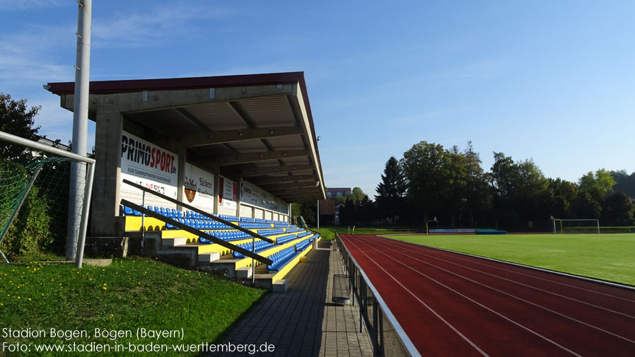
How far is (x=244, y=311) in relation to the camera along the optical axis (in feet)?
19.8

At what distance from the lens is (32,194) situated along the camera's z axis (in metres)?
7.34

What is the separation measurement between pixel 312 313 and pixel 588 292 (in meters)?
7.13

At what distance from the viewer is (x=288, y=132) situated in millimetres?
13164

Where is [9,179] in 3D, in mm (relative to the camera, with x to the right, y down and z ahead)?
(-5336, 25, 6559)

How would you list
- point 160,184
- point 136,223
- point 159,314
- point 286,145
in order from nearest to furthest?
point 159,314 → point 136,223 → point 160,184 → point 286,145

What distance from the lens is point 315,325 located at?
562 cm

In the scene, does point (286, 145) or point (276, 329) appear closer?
point (276, 329)

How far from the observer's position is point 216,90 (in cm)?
905

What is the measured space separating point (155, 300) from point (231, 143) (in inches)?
424

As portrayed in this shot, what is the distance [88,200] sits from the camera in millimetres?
6387

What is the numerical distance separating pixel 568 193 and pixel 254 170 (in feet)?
219

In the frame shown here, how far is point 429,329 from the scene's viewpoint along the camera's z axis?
611cm

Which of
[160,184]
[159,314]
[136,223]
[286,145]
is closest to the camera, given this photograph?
[159,314]

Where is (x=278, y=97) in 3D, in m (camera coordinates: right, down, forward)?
(-0.96, -2.03, 9.46)

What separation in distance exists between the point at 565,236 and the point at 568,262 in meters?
31.0

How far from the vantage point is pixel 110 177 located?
27.7ft

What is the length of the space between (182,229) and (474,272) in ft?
31.1

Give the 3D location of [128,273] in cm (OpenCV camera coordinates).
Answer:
(-305, 154, 611)

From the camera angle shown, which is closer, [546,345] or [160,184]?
[546,345]

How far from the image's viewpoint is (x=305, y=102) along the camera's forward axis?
11266mm

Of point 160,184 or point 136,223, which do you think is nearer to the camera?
point 136,223

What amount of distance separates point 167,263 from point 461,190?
6379 cm
